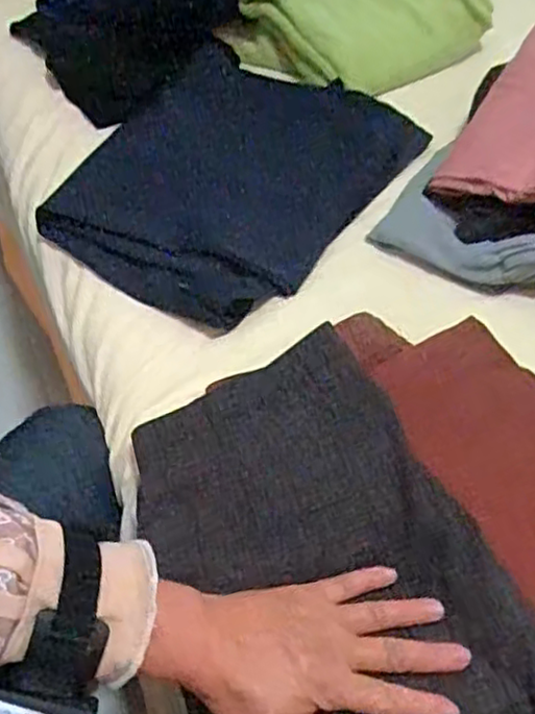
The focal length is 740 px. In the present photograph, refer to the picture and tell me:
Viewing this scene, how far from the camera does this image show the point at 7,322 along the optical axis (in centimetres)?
134.3

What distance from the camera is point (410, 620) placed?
16.90 inches

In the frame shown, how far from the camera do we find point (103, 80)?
0.871 meters

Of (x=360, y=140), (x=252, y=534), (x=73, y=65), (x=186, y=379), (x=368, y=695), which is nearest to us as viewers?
(x=368, y=695)

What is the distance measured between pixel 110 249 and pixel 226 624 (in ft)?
1.149

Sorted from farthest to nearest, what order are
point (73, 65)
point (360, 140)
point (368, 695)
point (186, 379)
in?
point (73, 65) → point (360, 140) → point (186, 379) → point (368, 695)

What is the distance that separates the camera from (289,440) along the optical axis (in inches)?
18.77

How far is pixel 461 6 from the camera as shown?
2.757 feet

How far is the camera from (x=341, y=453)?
0.468 meters

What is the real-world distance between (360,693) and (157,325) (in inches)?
12.56

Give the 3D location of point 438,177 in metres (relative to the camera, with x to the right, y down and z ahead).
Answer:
(0.144, -0.151, 0.646)

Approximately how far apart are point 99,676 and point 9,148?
657 millimetres

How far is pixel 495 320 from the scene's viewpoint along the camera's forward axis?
0.573 metres

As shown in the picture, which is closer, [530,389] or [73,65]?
[530,389]

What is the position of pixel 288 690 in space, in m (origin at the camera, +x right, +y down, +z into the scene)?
(0.011, 0.178, 0.386)

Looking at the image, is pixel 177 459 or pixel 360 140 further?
pixel 360 140

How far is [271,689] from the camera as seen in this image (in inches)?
15.13

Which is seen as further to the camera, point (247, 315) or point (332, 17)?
point (332, 17)

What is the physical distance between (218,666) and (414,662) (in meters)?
0.115

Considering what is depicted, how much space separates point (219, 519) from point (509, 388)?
228 mm

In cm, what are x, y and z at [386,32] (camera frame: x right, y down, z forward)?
(12.7, -34.8, 82.3)

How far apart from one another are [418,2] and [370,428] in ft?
1.871

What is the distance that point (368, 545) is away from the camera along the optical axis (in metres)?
0.450
